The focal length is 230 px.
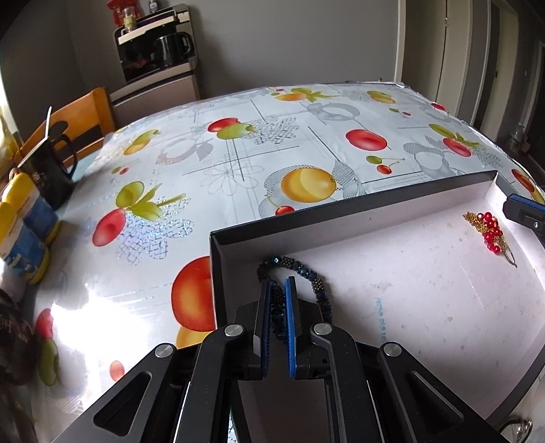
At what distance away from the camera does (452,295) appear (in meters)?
0.12

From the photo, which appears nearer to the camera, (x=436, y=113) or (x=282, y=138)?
(x=282, y=138)

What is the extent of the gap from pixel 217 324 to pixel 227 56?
1.30 metres

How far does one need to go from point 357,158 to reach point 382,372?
0.736ft

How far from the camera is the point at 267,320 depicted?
86 millimetres

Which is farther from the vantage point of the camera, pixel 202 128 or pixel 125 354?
pixel 202 128

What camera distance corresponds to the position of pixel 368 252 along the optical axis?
0.495 ft

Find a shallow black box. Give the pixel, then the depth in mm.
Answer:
(352, 204), 139 mm

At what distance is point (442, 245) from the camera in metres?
0.14

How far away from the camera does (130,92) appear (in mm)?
693

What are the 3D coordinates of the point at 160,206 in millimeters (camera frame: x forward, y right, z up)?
(215, -117, 16)

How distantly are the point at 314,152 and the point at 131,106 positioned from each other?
2.939 feet

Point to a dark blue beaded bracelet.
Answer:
(307, 272)

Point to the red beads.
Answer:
(490, 232)

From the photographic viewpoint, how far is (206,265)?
16.4 centimetres

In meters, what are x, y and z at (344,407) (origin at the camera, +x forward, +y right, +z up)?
(0.041, 0.018, -0.047)

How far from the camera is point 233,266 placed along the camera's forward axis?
14.9 centimetres

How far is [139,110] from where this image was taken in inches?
29.56

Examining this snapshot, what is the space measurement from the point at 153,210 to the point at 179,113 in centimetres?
29.3

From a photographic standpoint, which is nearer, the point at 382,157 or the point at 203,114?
the point at 382,157
